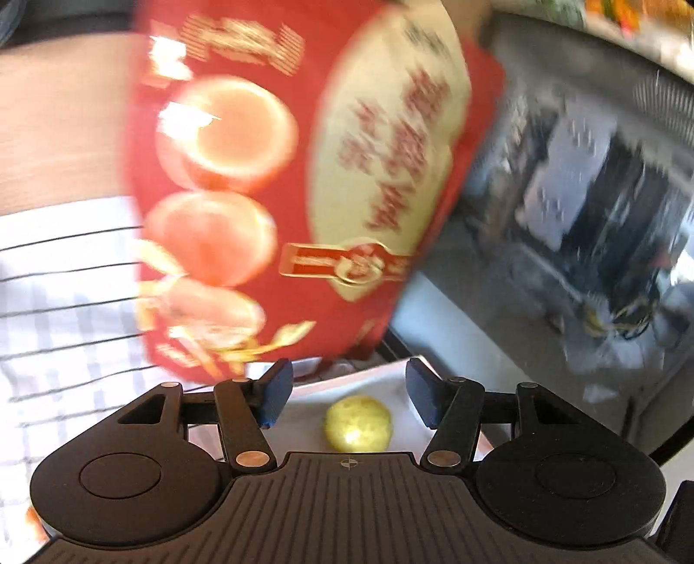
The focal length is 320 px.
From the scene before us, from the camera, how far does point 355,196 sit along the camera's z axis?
0.228 m

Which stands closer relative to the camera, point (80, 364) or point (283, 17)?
point (283, 17)

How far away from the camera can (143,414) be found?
0.072m

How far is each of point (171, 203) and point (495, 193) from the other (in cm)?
31.8

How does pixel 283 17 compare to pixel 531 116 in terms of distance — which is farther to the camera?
pixel 531 116

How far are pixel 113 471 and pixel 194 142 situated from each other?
0.189 metres

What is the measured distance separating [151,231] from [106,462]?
0.205 meters

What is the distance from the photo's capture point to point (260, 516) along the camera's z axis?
4.4 centimetres

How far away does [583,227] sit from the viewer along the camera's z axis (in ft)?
0.748

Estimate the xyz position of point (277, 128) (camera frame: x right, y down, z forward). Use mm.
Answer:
(-44, -99, 184)

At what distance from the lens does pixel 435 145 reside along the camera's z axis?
0.236 m

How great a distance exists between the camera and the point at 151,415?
7.4 cm

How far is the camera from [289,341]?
28.3 centimetres

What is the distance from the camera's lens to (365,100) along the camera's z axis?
19.2cm

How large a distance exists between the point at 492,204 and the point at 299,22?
27.5cm

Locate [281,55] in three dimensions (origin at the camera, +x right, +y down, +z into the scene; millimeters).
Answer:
(-41, -142, 160)

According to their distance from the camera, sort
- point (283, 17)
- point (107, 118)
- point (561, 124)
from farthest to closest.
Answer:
point (561, 124)
point (107, 118)
point (283, 17)

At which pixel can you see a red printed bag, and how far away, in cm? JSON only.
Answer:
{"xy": [302, 194], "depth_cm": 21.3}

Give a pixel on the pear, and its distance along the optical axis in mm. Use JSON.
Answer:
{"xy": [358, 422], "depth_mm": 254}
